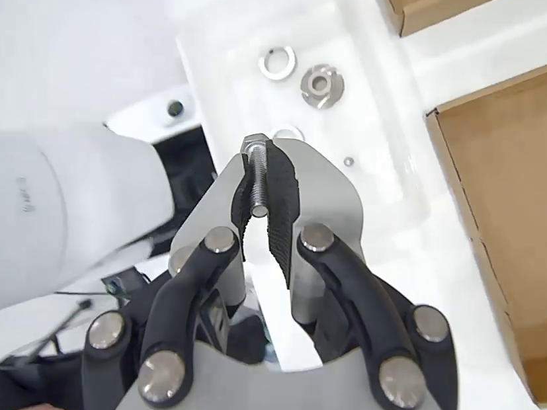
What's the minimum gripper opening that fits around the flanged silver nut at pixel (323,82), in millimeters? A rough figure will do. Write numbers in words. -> fifty-five millimetres
